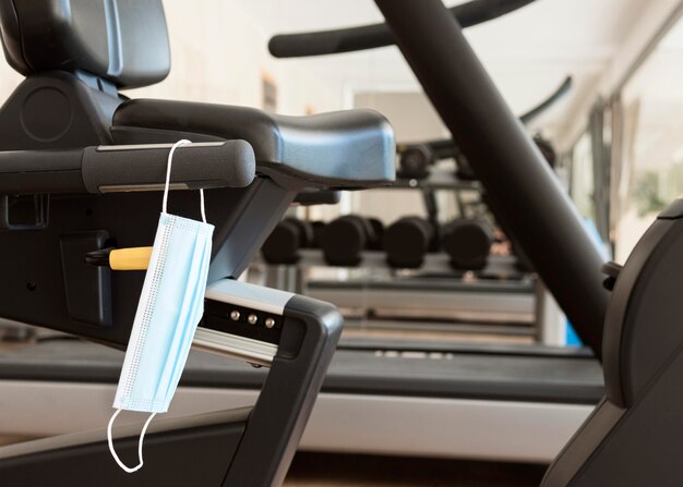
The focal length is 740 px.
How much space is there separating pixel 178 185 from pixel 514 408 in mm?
1033

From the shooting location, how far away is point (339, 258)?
3074mm

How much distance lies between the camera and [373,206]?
14.2 feet

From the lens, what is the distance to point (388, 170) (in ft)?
3.08

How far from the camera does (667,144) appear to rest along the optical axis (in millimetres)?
5395

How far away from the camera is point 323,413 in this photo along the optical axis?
5.16 feet

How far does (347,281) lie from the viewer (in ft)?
15.5

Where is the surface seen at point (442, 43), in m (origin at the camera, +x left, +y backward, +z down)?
(-0.16, -1.17, -0.32)

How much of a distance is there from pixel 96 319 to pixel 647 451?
62cm

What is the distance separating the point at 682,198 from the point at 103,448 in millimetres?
727

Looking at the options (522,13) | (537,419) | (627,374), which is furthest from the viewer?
(522,13)

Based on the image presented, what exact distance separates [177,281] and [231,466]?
0.27m

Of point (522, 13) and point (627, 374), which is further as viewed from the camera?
point (522, 13)

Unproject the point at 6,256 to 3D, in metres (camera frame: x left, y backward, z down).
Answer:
(0.41, -0.91, 0.02)

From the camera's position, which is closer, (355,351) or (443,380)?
(443,380)

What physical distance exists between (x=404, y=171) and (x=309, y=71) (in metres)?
1.15

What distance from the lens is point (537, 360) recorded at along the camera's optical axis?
199 centimetres

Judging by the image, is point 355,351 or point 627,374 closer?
point 627,374

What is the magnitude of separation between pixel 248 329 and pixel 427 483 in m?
0.94

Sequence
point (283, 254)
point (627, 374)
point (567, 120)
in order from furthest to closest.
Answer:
point (567, 120)
point (283, 254)
point (627, 374)

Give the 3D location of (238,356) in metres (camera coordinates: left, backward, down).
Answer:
(0.12, -0.83, 0.13)

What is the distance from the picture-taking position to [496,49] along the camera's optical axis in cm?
441

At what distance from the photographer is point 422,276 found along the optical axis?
5.55 meters
